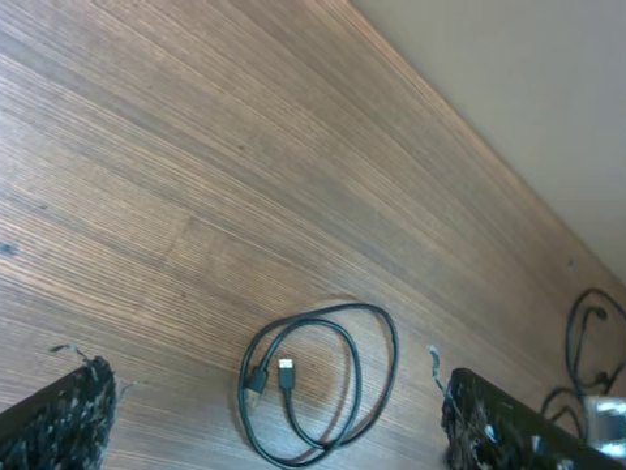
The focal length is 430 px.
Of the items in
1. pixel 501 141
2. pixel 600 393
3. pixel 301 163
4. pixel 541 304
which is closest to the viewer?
pixel 301 163

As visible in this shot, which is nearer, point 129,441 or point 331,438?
point 129,441

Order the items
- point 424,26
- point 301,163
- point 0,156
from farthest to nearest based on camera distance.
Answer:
point 424,26, point 301,163, point 0,156

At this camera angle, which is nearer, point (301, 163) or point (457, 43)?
point (301, 163)

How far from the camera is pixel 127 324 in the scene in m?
0.309

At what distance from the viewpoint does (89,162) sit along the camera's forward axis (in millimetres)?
297

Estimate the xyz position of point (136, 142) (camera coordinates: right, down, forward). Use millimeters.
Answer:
(-136, -71, 317)

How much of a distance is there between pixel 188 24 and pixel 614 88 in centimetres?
41.5

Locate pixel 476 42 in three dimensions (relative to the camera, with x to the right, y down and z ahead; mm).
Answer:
(168, -198, 444)

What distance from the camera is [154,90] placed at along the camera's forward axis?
1.070 feet

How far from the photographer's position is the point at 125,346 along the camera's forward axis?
1.012ft

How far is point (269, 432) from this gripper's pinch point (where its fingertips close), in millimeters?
319

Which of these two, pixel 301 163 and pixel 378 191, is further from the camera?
pixel 378 191

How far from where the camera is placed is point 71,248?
28.8 centimetres

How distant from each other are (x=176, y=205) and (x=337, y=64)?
0.225m

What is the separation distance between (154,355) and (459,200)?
40.3cm

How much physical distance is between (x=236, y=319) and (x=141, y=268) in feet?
0.303

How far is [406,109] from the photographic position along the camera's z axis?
49.2 centimetres

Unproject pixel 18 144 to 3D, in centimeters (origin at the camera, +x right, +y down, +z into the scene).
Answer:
(-19.8, -6.1, 27.1)

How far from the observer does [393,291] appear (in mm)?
472

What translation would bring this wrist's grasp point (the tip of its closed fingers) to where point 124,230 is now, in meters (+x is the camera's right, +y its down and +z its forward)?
(-0.135, -0.037, 0.215)

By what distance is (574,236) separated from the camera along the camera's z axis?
0.715m

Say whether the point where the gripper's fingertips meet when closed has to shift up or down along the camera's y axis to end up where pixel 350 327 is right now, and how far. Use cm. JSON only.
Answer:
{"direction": "down", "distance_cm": 6.0}

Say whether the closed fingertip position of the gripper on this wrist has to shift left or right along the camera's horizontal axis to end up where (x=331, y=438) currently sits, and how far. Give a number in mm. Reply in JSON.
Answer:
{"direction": "right", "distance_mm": 25}

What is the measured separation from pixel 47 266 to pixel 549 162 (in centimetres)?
58.8

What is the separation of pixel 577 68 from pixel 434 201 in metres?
0.190

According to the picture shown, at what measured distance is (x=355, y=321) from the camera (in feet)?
1.442
